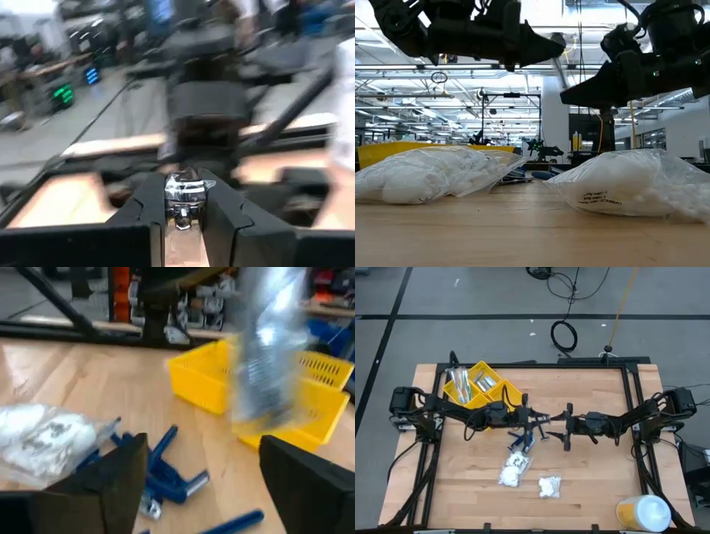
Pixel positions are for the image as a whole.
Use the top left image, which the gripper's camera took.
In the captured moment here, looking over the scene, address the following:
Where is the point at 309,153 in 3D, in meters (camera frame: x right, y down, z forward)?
(0.264, 0.041, 0.498)

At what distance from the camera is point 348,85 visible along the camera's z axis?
396mm

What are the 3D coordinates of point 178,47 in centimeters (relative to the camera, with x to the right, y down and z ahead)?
(0.1, -7.6, 21.4)

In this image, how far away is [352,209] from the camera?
354mm

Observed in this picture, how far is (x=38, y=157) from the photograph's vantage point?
268.3 centimetres

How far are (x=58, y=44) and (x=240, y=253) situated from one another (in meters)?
5.866

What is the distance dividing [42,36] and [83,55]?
0.892 m

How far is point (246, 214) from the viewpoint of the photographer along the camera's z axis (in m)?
0.068

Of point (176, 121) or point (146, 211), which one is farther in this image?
point (176, 121)

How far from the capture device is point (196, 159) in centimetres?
20.4

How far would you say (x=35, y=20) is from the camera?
182.42 inches

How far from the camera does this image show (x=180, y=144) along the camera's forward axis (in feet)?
0.685

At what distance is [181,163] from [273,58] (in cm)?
88.1

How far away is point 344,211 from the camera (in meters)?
0.351

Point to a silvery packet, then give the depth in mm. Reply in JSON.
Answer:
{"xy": [182, 191], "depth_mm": 87}

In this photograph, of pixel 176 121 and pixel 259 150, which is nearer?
pixel 176 121

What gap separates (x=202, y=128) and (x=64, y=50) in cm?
573.7

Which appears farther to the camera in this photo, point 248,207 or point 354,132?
point 354,132
